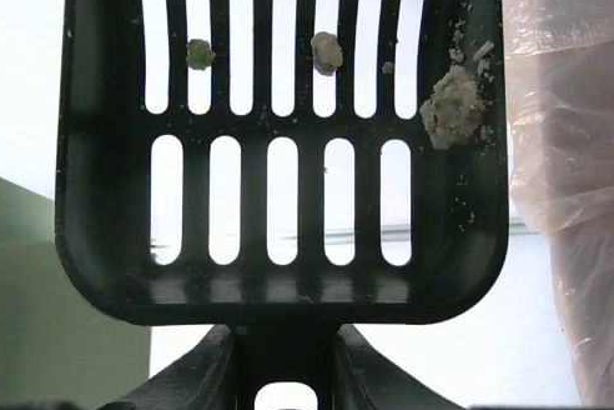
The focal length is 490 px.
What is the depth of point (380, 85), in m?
0.12
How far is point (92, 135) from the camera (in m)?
0.12
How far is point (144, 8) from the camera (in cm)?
11.9
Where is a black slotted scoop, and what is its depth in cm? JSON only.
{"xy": [106, 130], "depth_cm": 12.1}
